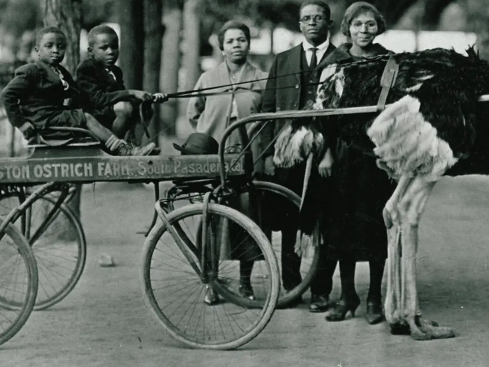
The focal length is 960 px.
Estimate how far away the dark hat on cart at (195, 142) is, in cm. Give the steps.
Endpoints: (172, 144), (218, 144)
Physical size ≈ 28.5 cm
Size in the image = 218 - 172 = 46 px
Depth = focal length × physical size / size in the image = 960 × 28.5 / 46 = 594.8 cm
